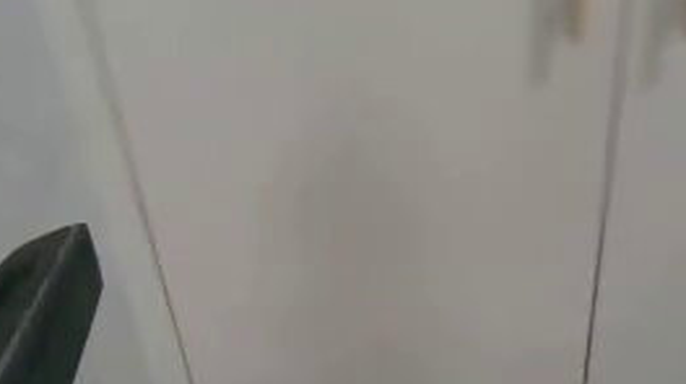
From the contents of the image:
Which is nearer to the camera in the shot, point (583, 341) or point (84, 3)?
point (84, 3)

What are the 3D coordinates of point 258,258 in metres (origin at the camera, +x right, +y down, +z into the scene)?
(-0.079, 0.063, 0.790)

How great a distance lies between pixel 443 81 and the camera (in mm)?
685

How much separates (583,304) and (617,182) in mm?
135

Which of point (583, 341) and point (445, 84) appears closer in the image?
point (445, 84)

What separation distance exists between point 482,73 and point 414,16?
70 millimetres

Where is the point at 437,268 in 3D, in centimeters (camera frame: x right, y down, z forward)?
(8.6, 7.1, 78.1)

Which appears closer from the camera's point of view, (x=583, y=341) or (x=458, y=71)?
(x=458, y=71)

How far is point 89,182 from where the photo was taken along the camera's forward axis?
749mm

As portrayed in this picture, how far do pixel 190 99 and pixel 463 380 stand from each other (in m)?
0.393

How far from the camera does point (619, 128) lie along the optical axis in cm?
69.5

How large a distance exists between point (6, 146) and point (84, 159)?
0.107 meters

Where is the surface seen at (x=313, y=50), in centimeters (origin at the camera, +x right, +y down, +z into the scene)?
(-2.4, -10.9, 68.0)

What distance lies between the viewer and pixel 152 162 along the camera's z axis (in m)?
0.745

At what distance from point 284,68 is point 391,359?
323mm

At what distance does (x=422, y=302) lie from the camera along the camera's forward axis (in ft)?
2.641

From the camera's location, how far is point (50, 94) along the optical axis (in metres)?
0.693

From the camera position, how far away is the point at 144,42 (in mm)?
688

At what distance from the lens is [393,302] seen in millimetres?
807

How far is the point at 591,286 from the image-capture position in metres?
0.780

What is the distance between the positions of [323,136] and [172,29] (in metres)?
0.146
